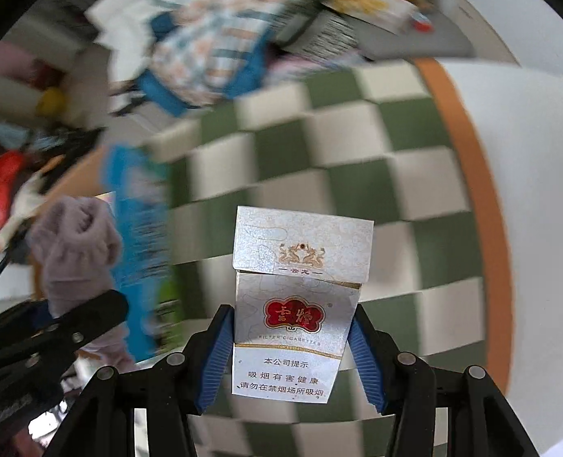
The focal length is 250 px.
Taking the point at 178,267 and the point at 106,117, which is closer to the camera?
the point at 178,267

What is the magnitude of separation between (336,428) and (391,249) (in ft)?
0.809

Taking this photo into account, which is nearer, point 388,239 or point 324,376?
point 324,376

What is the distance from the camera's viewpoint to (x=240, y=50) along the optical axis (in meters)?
0.602

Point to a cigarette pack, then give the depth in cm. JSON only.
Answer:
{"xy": [296, 307], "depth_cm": 10.1}

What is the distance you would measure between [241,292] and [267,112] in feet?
0.922

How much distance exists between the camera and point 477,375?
5.1 centimetres

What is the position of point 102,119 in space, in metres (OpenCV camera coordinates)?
(-1.526, -0.960, 1.594)

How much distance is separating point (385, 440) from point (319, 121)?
435 mm

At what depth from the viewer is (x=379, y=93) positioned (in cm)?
27.5

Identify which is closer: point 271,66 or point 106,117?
point 271,66

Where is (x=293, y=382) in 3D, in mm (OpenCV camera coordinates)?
(5, 76, 108)

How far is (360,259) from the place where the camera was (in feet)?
0.314

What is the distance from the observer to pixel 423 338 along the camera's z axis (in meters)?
0.235

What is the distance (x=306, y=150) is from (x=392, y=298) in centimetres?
19.9

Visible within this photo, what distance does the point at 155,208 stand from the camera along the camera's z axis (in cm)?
30.9

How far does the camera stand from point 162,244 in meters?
0.309

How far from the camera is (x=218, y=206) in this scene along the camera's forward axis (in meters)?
0.323
